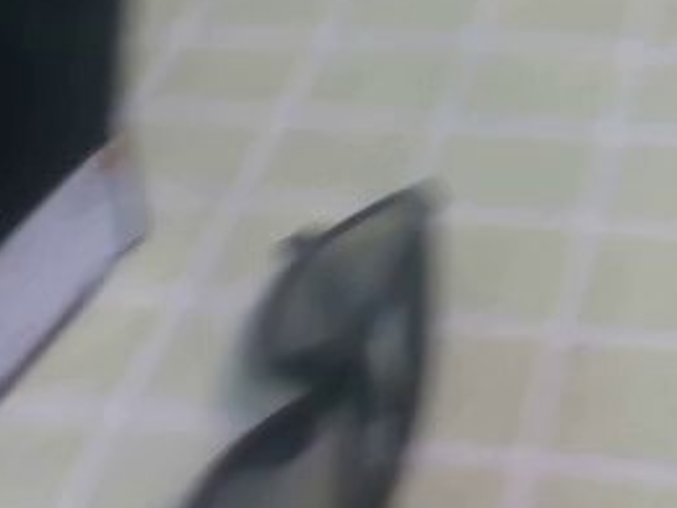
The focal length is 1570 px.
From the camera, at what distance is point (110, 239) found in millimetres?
432

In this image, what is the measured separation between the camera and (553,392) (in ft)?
1.255

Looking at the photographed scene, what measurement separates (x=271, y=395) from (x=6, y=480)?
0.216ft

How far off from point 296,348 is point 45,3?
0.108 m

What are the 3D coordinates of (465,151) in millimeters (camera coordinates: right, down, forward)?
(38, -30, 463)

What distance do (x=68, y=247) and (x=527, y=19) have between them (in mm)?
185

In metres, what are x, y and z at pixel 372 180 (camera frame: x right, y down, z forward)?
(0.010, -0.022, 0.457)

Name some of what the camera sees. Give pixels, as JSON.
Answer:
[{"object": "glasses", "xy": [302, 470]}]

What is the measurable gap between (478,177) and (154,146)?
0.338ft

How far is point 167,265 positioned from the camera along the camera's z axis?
43.7cm

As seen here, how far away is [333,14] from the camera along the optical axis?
1.748 feet

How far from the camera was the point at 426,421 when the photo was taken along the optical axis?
0.380 metres

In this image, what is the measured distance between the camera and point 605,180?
1.457 feet

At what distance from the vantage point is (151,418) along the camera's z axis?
39.0 centimetres

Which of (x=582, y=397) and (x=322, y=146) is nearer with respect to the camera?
(x=582, y=397)

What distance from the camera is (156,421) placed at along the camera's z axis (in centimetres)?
38.9
